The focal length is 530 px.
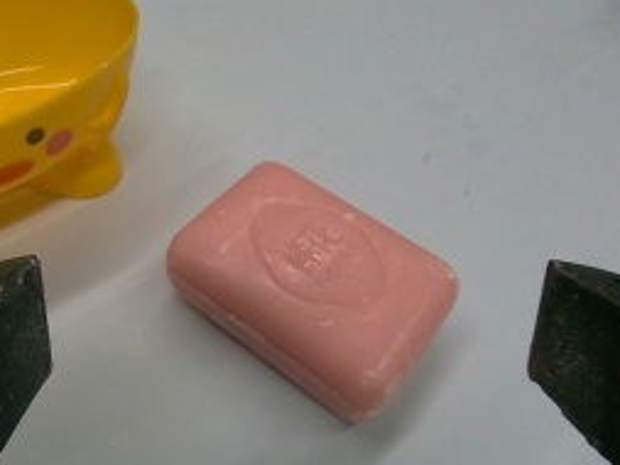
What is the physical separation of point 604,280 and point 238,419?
10.4cm

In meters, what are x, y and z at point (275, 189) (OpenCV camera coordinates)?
(-0.011, -0.013, 0.169)

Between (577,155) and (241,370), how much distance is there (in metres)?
0.176

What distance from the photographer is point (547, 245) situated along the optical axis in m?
0.212

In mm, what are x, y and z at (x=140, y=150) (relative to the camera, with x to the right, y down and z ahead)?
(-69, -33, 209)

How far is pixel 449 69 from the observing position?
0.893 feet

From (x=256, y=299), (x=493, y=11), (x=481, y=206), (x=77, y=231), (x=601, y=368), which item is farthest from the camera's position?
(x=493, y=11)

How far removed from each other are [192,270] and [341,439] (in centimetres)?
6.5

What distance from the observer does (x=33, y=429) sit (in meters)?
0.139

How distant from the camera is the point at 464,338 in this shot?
0.595ft

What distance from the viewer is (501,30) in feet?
0.984

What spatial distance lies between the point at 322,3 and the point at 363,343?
21.5 cm

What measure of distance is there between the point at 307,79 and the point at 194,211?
0.095 meters

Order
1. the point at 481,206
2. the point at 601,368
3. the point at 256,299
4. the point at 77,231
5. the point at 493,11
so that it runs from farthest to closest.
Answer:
the point at 493,11, the point at 481,206, the point at 77,231, the point at 256,299, the point at 601,368

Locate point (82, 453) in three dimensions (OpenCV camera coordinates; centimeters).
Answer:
(-6.3, 6.2, 13.8)

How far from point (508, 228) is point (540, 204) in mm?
21

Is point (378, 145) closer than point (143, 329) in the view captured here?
No

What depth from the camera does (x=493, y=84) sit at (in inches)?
10.61

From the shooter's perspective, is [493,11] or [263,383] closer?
[263,383]

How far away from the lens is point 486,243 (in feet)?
0.682

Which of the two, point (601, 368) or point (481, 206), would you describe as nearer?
point (601, 368)

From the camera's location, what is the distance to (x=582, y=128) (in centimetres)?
25.8

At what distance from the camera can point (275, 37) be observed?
0.269m
